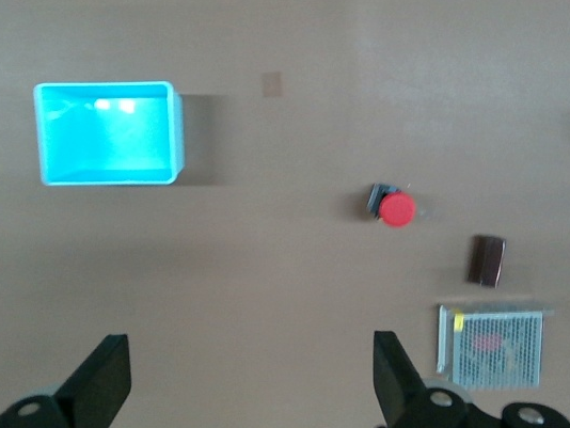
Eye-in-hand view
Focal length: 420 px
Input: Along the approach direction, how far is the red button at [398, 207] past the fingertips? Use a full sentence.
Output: Only counting the approach direction, the red button at [398, 207] is forward of the fingertip plane by 29.2 centimeters.
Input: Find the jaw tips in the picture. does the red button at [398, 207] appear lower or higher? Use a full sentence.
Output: In the picture, the red button at [398, 207] appears higher than the jaw tips.
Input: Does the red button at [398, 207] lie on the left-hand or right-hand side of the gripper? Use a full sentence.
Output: For alignment with the red button at [398, 207], the direction of travel is right.
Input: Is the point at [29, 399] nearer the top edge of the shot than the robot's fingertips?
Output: No.
